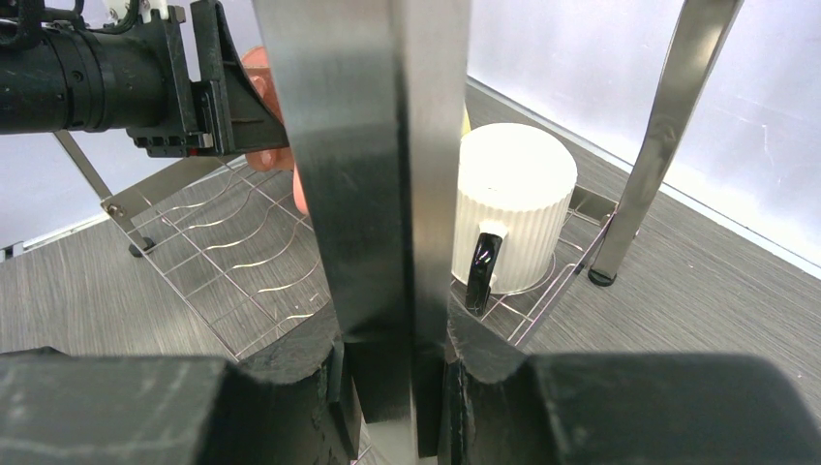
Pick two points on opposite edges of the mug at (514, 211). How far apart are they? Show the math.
Real size ~ 12.2 cm
Edges: (509, 293), (520, 124)
Size in the image = sqrt((520 - 509)**2 + (293 - 124)**2) = 169 px
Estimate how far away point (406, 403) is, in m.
0.091
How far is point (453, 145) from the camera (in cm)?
6.2
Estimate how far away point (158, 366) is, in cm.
3.4
